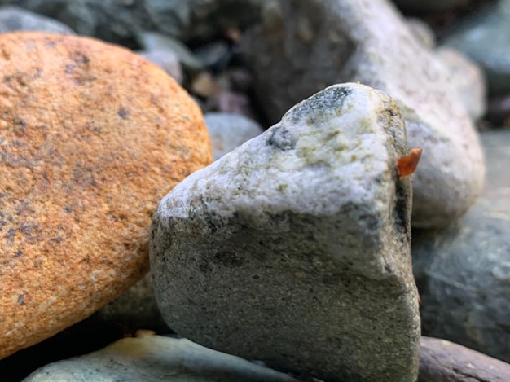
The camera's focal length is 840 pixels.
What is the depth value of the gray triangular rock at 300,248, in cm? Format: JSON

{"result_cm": 17.4}

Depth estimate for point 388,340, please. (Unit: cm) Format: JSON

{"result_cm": 18.9}

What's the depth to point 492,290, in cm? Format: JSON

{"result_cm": 24.7}

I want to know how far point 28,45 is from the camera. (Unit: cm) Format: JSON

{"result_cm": 23.0}

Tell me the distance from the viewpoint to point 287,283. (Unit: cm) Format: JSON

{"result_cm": 18.4}

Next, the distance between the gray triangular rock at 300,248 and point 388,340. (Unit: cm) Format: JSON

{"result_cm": 3.4}

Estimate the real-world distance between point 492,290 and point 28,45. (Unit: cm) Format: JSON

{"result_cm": 15.1}

